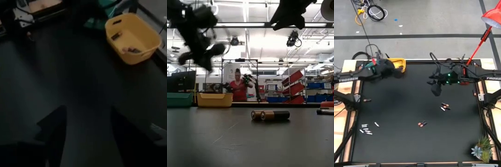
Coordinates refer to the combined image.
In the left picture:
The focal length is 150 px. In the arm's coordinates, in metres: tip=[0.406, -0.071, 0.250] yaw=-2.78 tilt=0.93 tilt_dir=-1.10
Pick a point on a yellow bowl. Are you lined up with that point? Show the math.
Yellow bowl: pixel (132, 32)
Spot straight below the gripper: (95, 154)
Offset right in the image ≈ 0.144 m
Offset up in the image ≈ 0.351 m
Image right, in the arm's axes = (cos(yaw), sin(yaw)) = (cos(-2.78), sin(-2.78)) = (-0.935, -0.354)
Image up, in the arm's axes = (-sin(yaw), cos(yaw)) = (0.354, -0.935)
Move = offset right × image right + offset up × image up = 0.144 × (-0.935, -0.354) + 0.351 × (0.354, -0.935) = (-0.010, -0.379) m
Goal = tip + move = (0.406, -0.071) + (-0.010, -0.379) = (0.396, -0.450) m
Distance to move = √((-0.010)² + (-0.379)²) = 0.379 m
Lined up (within 0.02 m)? 0.379 ≥ 0.02, so no
